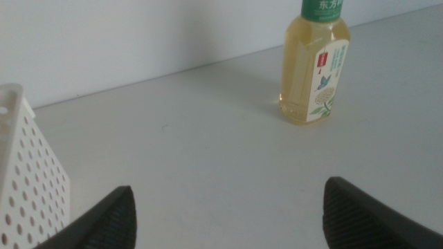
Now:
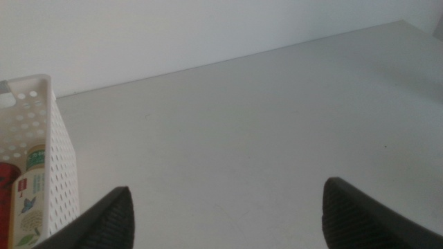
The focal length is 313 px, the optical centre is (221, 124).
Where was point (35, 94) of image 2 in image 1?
[6, 110]
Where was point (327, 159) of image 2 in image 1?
[416, 198]
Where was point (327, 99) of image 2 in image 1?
[403, 105]
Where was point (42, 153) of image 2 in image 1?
hidden
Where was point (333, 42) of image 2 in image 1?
[401, 26]
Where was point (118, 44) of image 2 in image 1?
[125, 34]
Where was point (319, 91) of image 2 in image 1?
[391, 93]
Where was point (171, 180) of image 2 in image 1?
[192, 224]
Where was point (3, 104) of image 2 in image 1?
out of view
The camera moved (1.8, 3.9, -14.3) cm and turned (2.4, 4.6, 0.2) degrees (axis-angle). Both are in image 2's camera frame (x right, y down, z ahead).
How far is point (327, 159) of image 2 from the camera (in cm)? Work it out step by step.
In image 1: (416, 198)
Lens distortion: small
Corrected for the turn = (416, 198) rotated by (-2.4, -4.6, -0.2) degrees = (385, 208)
Disparity in x = 385 − 327 = 58 px
Pixels from centre = 385 − 221 = 164 px
Depth = (focal length × move right − pixels from centre × move ahead) / disparity = (313 × 1.8 − 164 × (-14.3)) / 58 = (563.4 − (-2345.2)) / 58 = 2908.6 / 58 = 50.1 cm
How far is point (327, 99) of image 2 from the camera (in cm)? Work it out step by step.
In image 1: (403, 105)
Lens distortion: small
Corrected for the turn = (403, 105) rotated by (-2.4, -4.6, -0.2) degrees = (371, 118)
Disparity in x = 371 − 327 = 44 px
Pixels from centre = 371 − 221 = 150 px
Depth = (focal length × move right − pixels from centre × move ahead) / disparity = (313 × 1.8 − 150 × (-14.3)) / 44 = (563.4 − (-2145)) / 44 = 2708.4 / 44 = 61.6 cm
